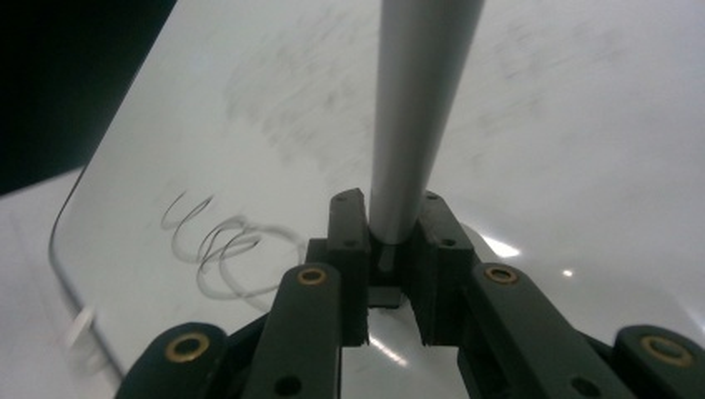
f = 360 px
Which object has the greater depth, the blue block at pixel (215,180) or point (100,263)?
Not in view
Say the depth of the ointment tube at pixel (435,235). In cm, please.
Not in this picture
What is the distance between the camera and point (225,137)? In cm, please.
19.3
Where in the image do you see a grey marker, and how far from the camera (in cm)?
(411,125), 5.5 cm
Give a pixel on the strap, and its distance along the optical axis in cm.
No strap visible
